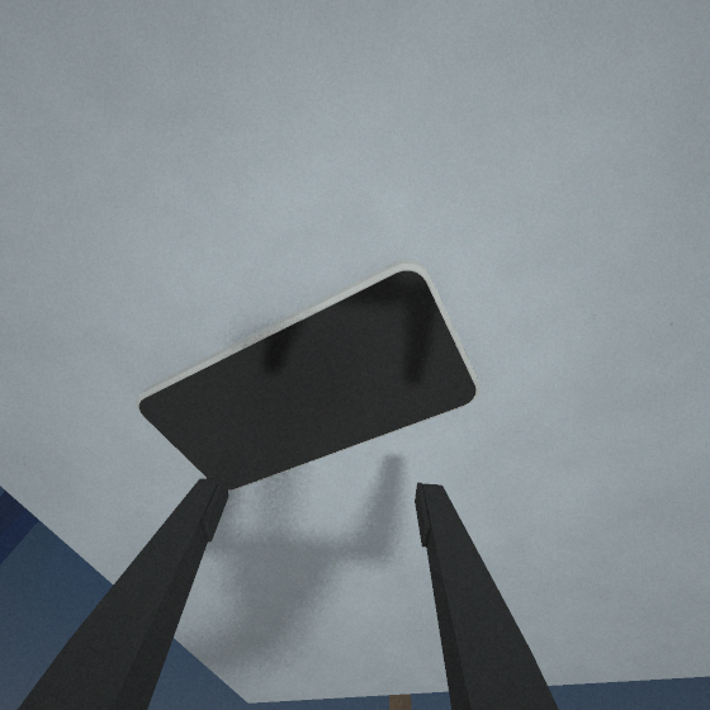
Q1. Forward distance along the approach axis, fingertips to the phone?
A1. 3.6 centimeters

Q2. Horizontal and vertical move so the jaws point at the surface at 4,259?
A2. left 12.4 centimeters, up 7.0 centimeters

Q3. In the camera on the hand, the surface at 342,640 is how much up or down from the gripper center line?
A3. down 22.3 centimeters

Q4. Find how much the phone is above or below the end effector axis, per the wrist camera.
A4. up 2.2 centimeters

